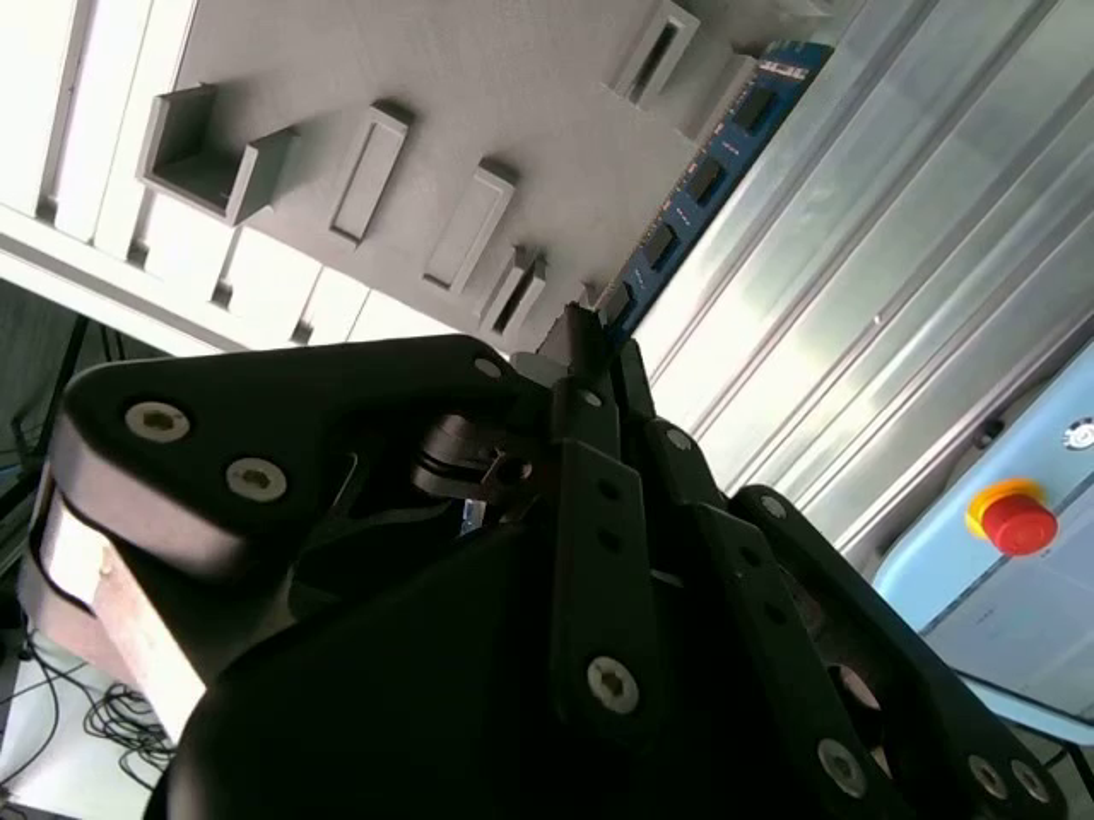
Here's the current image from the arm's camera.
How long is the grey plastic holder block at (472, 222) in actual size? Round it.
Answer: Approx. 6cm
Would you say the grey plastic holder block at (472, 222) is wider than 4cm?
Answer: No
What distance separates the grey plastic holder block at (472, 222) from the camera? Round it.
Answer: Approx. 28cm
